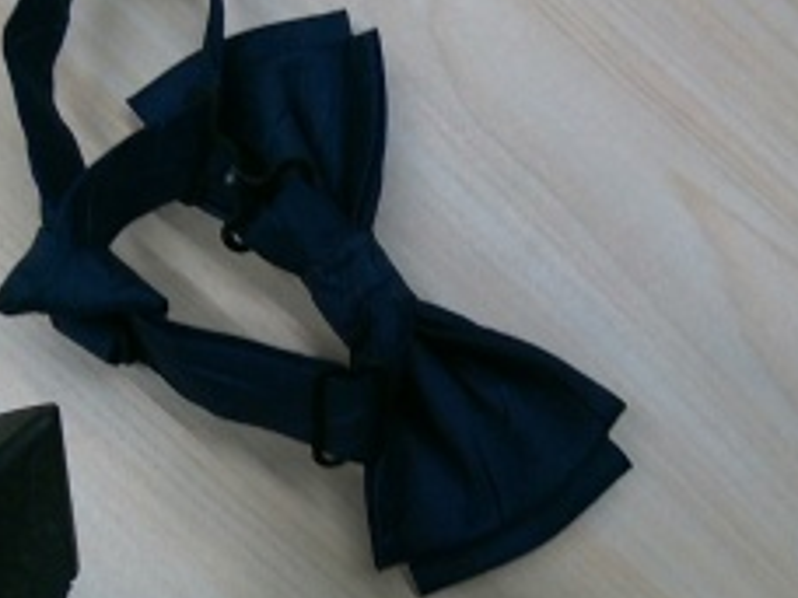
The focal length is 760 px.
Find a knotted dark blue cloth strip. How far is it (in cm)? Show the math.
Position in the image: (470, 421)
Edges: (4, 50), (627, 466)
Span in pixels = sqrt((627 - 4)^2 + (466 - 50)^2) = 749 px
Physical span: about 14.8 cm
Depth = focal length * physical span / span in pixels = 760 * 14.8 / 749 = 15.0 cm
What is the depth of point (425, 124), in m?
0.164
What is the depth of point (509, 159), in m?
0.165
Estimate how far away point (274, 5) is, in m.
0.164
